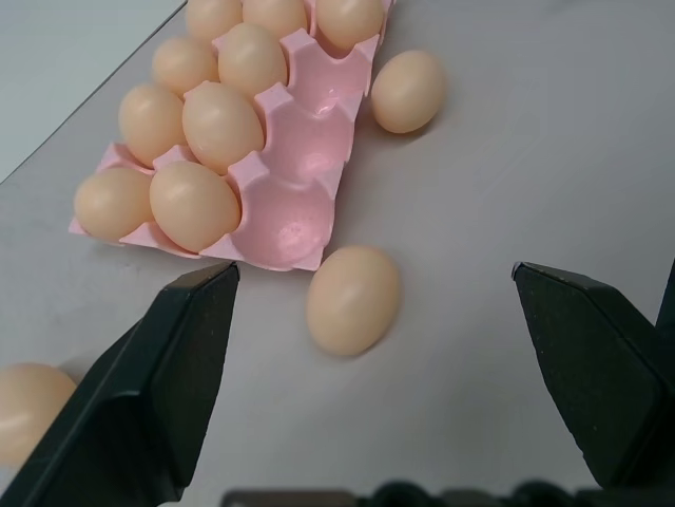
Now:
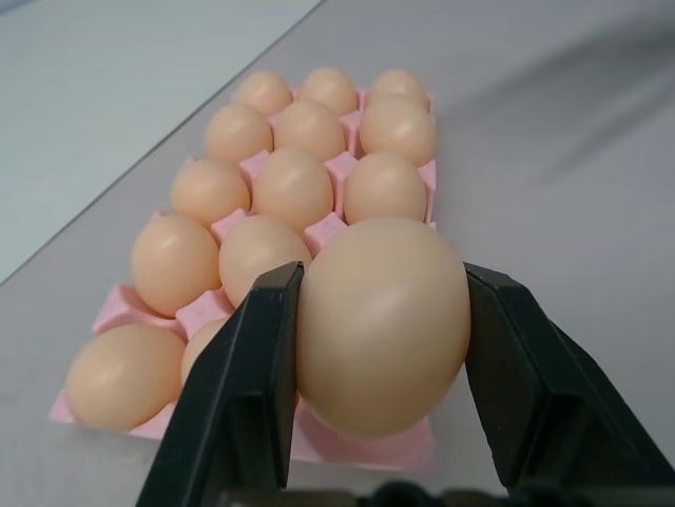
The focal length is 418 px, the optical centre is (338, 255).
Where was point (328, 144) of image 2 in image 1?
[284, 21]
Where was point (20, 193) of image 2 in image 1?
[45, 73]
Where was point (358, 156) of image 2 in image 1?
[316, 33]
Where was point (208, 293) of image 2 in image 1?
[176, 146]
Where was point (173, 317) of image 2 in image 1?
[152, 166]
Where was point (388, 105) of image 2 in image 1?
out of view
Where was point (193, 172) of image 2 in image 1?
[167, 48]
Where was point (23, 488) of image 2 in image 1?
[62, 282]
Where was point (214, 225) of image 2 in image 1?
[184, 94]
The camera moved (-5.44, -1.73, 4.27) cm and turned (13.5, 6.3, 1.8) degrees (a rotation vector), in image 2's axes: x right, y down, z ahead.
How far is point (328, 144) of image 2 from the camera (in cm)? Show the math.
In image 1: (284, 21)
Lens distortion: small
Without the rotation = (284, 21) rotated by (-13.5, -6.3, -1.8) degrees = (238, 136)
Parallax in x = 238 - 328 = -90 px
Pixels from centre = 238 - 338 = -100 px
Depth = (focal length · move right - pixels from centre · move ahead) / parallax = (418 · (-5.44) - (-100) · 4.27) / (-90) = (-2273.92 - (-427)) / (-90) = -1846.92 / (-90) = 20.5 cm
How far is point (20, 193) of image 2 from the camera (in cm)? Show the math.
In image 1: (45, 73)
Lens distortion: small
Without the rotation = (45, 73) rotated by (-13.5, -6.3, -1.8) degrees = (-9, 181)
Parallax in x = -9 - 20 = -29 px
Pixels from centre = -9 - 338 = -347 px
Depth = (focal length · move right - pixels from centre · move ahead) / parallax = (418 · (-5.44) - (-347) · 4.27) / (-29) = (-2273.92 - (-1481.69)) / (-29) = -792.23 / (-29) = 27.3 cm
